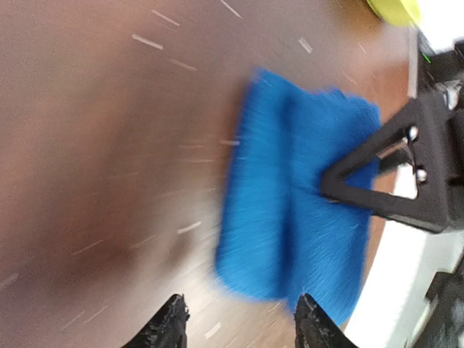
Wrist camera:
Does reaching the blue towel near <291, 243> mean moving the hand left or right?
Right, judging by the image.

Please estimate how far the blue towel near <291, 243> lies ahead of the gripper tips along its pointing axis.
5.9 centimeters in the pointing direction.

